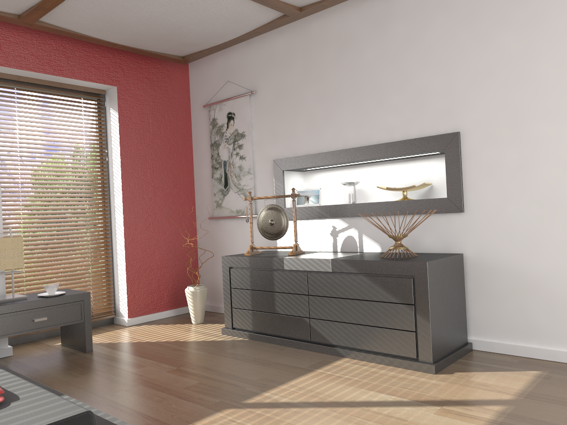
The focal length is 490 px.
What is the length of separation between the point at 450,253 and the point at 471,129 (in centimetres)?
79

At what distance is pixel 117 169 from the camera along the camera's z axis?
4.35 metres

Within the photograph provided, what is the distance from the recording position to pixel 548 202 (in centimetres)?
278

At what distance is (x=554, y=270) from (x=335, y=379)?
1379 millimetres

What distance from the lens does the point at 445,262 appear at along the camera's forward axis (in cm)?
285

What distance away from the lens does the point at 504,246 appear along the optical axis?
294 centimetres

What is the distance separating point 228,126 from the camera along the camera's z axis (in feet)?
14.8

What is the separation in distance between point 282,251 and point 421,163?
1.29m

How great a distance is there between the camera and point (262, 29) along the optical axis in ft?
12.6

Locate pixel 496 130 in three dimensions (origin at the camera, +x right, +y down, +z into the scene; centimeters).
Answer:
(128, -49, 295)

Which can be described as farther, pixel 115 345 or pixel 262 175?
pixel 262 175

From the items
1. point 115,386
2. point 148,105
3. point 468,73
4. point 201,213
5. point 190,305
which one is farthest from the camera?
point 201,213

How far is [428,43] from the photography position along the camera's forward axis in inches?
127

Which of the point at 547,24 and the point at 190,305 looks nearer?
the point at 547,24

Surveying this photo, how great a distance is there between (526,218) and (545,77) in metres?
0.81

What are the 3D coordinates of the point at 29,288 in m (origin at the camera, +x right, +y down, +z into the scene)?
(-2.00, 0.60, 3.88)

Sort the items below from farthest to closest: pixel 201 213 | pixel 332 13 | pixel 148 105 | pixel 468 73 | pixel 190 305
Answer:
pixel 201 213 → pixel 148 105 → pixel 190 305 → pixel 332 13 → pixel 468 73

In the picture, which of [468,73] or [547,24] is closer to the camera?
[547,24]

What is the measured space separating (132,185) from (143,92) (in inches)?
34.1

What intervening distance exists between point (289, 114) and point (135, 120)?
1.44m

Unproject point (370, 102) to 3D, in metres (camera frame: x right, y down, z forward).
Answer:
(0.62, -0.79, 3.53)

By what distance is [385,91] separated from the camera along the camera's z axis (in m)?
3.45

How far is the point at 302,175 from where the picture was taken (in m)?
4.28
